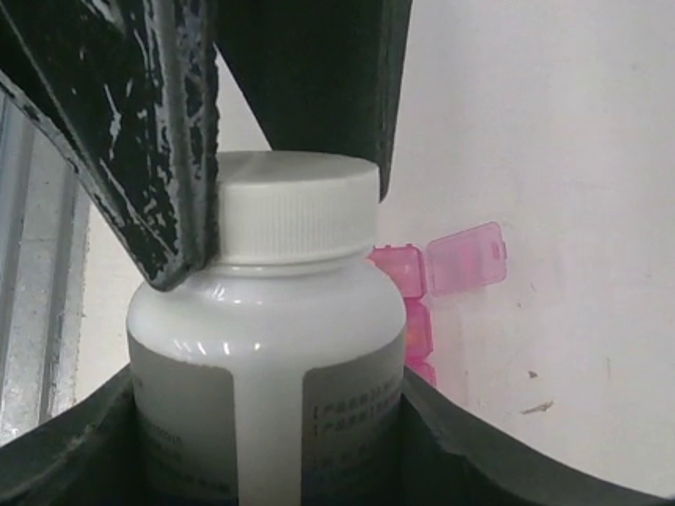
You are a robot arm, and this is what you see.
How far is the white bottle from where the picture was taken?
=> Approx. 9.1 centimeters.
